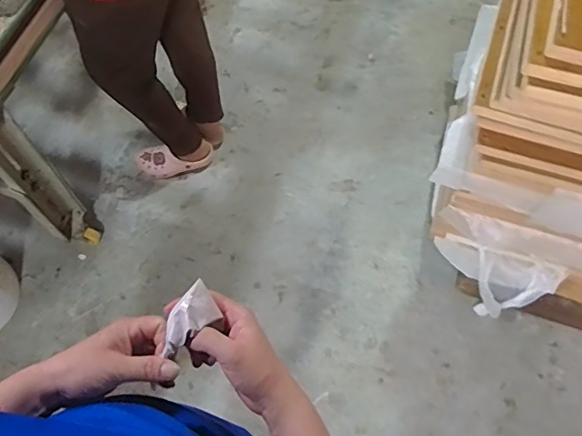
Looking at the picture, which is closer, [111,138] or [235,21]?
[111,138]

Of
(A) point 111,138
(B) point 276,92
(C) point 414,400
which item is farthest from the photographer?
(B) point 276,92

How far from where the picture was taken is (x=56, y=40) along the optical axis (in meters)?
1.708

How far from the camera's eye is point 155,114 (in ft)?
4.500

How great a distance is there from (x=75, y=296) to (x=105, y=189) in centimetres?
34.7

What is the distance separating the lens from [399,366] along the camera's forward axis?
4.590ft

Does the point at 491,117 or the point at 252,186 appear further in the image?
the point at 252,186

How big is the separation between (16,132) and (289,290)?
0.830 m

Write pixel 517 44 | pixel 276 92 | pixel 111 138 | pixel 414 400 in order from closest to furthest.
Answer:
pixel 517 44, pixel 414 400, pixel 111 138, pixel 276 92

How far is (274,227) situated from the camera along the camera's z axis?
154.2 cm

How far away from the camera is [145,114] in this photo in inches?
52.76

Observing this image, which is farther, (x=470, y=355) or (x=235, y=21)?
(x=235, y=21)

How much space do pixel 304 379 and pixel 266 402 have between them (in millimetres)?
988

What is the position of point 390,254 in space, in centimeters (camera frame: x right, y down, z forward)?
(29.3, 10.9, 155.6)

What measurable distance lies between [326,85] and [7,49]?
112.3cm

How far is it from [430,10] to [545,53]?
125.8 centimetres

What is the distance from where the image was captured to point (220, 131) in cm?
164.4

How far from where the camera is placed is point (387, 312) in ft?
4.860

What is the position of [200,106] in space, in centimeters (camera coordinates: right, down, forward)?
(-27.5, -33.9, 151.1)

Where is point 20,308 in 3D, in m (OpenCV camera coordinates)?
(-0.752, 0.253, 1.339)

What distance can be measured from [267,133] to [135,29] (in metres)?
0.680

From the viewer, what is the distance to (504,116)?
3.142 ft

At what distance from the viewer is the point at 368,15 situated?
1.932 m
